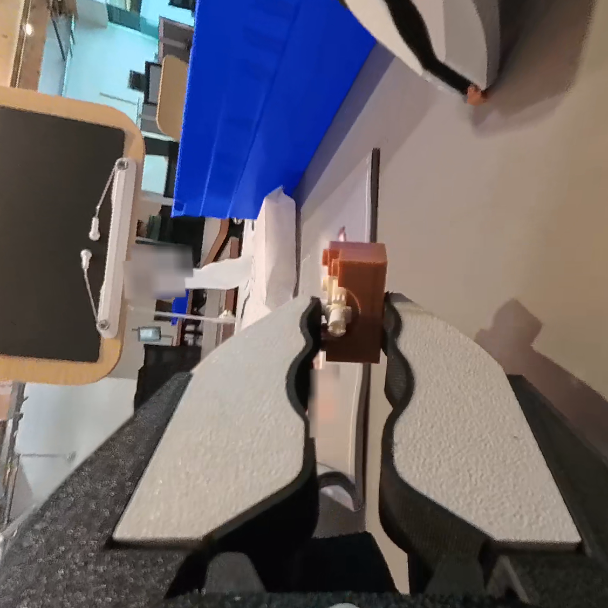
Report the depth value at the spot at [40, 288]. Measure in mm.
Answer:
552 mm
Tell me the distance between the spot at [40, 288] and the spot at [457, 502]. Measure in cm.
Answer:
59.1 cm
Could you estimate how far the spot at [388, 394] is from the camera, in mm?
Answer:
108 mm
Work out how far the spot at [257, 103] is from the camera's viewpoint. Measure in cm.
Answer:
31.9 cm
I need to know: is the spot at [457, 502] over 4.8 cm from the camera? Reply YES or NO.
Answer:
YES
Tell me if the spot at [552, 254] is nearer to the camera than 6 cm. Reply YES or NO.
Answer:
NO
